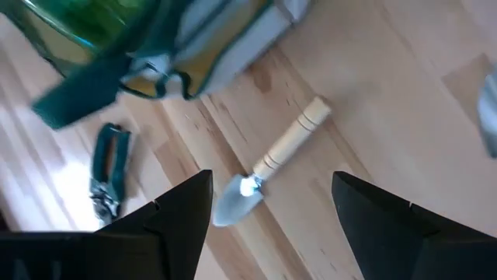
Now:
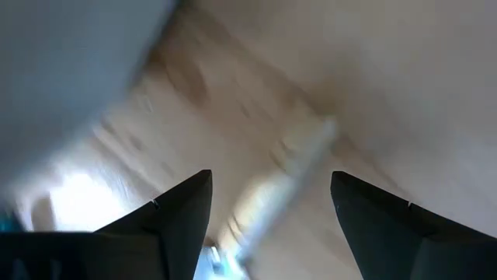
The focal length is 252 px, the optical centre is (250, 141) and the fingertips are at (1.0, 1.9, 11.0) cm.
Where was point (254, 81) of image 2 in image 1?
[296, 86]
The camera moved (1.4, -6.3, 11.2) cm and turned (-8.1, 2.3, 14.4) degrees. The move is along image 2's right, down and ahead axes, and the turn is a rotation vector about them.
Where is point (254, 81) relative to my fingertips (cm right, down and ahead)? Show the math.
Same point in image 1: (296, 86)
Lens distortion: small
With the camera's turn undone = (296, 86) rotated by (8.1, -2.3, -14.4) degrees = (267, 39)
Parallax in y = 39 − 81 = -42 px
Pixels from centre = 39 − 141 = -102 px
Depth = (focal length × move down − pixels from centre × move ahead) / parallax = (252 × (-6.3) − (-102) × 11.2) / (-42) = (-1587.6 − (-1142.4)) / (-42) = -445.2 / (-42) = 10.6 cm
Right of the camera = (x − centre x) × depth / focal length = (254 − 250) × 10.6 / 252 = 0.2 cm
Down from the camera = (y − centre y) × depth / focal length = (81 − 141) × 10.6 / 252 = -2.5 cm
From the fingertips = (right, down, depth) − fingertips = (0.2, -2.5, 10.6) − (1.0, 1.9, 11.0) = (-0.8, -4.4, -0.4) cm
Between the fingers? no
